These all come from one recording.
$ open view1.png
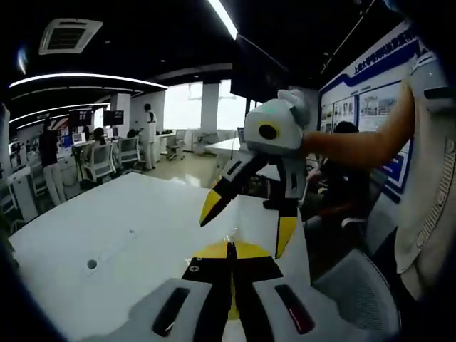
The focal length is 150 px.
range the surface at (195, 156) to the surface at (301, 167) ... 493.7 centimeters
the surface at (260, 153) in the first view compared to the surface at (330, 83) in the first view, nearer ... the surface at (260, 153) in the first view
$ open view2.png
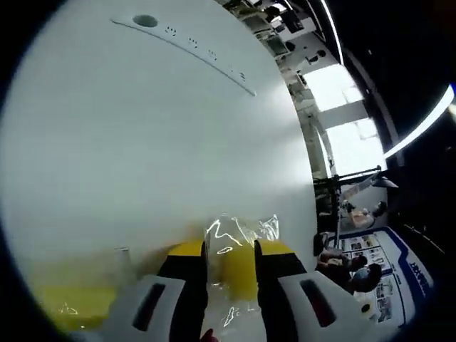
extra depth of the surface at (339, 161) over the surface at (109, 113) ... 353.9 centimeters
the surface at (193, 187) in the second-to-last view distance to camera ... 85.6 centimeters
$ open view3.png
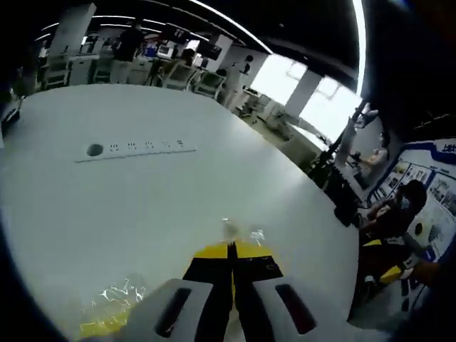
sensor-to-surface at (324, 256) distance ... 26.4 centimeters
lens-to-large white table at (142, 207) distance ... 19.4 centimeters
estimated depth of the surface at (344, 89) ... 305.7 centimeters
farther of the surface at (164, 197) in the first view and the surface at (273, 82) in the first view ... the surface at (273, 82) in the first view
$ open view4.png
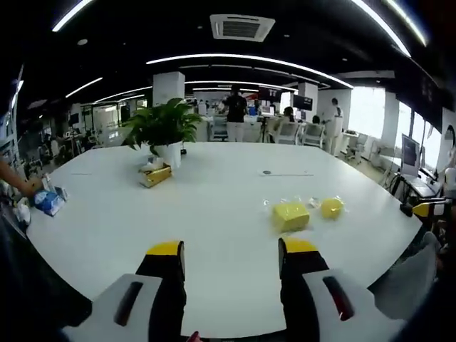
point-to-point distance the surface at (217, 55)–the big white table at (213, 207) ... 436.1 centimeters
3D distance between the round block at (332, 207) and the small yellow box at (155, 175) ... 62.5 centimeters
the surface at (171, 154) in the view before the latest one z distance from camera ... 31.8 centimeters
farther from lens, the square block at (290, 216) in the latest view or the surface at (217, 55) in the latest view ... the surface at (217, 55) in the latest view
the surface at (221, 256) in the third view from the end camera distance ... 13.2 centimeters
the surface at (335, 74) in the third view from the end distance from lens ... 344.8 centimeters
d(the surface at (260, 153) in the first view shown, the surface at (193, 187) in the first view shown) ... 70.9 centimeters
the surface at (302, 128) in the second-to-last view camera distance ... 407.4 centimeters
